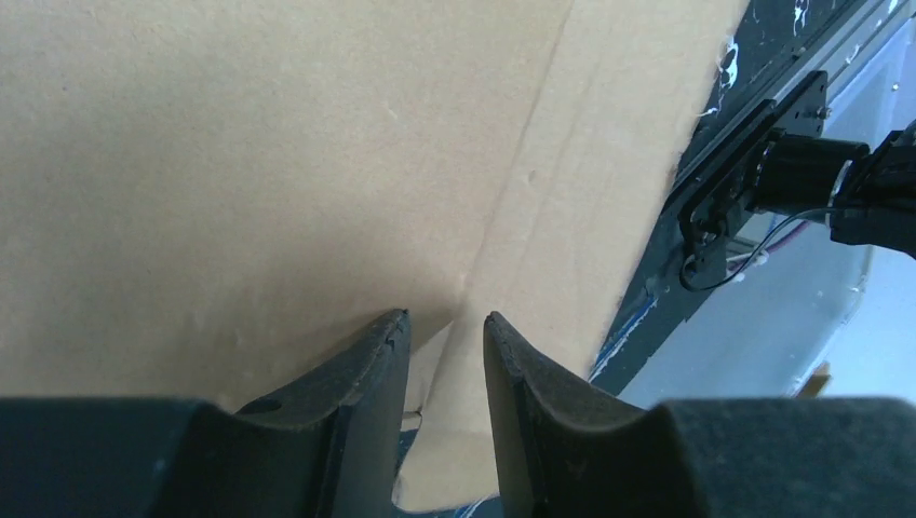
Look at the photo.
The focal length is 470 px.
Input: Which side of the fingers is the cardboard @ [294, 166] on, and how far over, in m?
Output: 0.04 m to the left to line up with the cardboard @ [294, 166].
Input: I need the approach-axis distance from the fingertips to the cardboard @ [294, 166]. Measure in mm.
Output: 8 mm or so.
